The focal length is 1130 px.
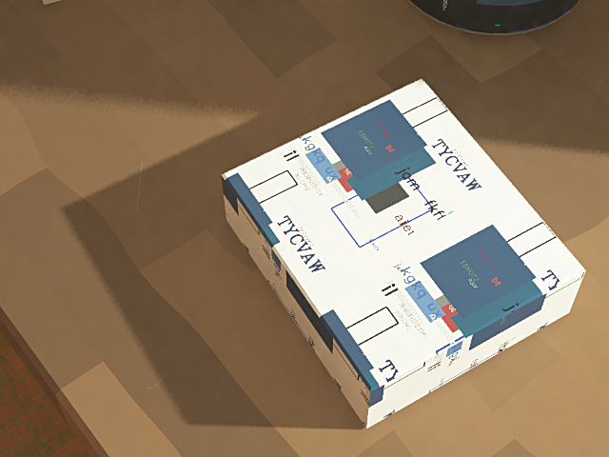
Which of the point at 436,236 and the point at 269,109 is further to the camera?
the point at 269,109

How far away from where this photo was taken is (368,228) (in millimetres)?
329

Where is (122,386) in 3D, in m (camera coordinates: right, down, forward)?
(-0.054, 0.046, 0.332)

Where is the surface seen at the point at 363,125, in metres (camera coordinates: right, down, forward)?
(0.018, -0.032, 0.350)

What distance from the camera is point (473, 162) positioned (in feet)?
1.122

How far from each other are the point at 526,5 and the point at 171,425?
18.7 cm

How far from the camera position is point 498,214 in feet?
1.088

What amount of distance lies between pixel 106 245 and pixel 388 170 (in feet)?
0.305

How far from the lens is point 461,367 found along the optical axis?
0.328 m

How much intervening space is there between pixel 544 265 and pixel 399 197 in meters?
0.047

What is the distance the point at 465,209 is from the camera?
0.333 m

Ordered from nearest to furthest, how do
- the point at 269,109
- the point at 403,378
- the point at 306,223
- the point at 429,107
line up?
the point at 403,378, the point at 306,223, the point at 429,107, the point at 269,109

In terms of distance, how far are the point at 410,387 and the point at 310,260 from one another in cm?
4.6

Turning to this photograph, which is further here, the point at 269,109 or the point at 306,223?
the point at 269,109

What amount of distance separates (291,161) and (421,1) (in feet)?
0.316

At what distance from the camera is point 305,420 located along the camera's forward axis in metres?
0.326

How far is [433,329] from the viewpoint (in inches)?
12.26

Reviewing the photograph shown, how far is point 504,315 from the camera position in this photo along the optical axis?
314 millimetres

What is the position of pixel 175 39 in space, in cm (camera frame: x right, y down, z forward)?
(-4.6, -6.8, 40.5)

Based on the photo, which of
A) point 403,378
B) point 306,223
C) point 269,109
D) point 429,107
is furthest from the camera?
point 269,109

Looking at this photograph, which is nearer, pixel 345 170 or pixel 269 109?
pixel 345 170

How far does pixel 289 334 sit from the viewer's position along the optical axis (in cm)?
34.1

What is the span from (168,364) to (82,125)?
0.317 feet
